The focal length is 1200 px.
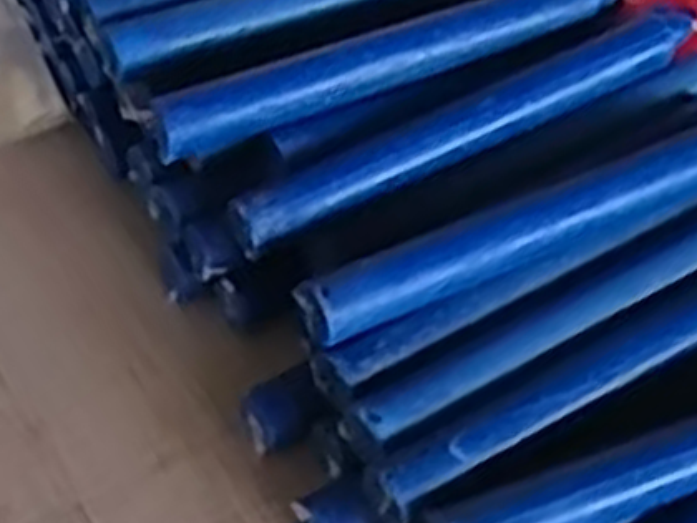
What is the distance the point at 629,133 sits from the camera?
47.6 centimetres

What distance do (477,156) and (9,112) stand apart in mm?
204

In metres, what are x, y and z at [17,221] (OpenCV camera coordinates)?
(-0.134, -0.016, 0.485)

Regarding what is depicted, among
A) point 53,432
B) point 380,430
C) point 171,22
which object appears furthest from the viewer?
point 171,22

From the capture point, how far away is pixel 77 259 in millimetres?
474

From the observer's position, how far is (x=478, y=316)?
420 millimetres

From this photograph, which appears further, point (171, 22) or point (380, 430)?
point (171, 22)

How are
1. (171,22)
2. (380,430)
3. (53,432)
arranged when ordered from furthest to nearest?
1. (171,22)
2. (53,432)
3. (380,430)

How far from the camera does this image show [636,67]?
0.481 m

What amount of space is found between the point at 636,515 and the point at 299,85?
7.45 inches

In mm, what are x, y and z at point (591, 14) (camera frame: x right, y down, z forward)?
(98, -100, 492)

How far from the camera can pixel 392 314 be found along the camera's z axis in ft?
1.327

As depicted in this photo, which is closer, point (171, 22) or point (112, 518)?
point (112, 518)

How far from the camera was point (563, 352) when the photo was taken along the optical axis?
40.9 centimetres

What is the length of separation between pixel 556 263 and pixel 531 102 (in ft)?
0.221

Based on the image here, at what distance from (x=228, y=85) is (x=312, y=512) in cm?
15.2

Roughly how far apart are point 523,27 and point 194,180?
14.4 cm

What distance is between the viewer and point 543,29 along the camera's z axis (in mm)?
484

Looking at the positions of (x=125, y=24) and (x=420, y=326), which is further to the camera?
(x=125, y=24)

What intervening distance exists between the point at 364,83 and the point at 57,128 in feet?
0.483

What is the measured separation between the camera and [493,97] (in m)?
0.457

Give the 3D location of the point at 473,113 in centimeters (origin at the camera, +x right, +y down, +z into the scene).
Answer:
(4.7, -5.5, 45.1)

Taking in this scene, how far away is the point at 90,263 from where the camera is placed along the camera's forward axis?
0.475m
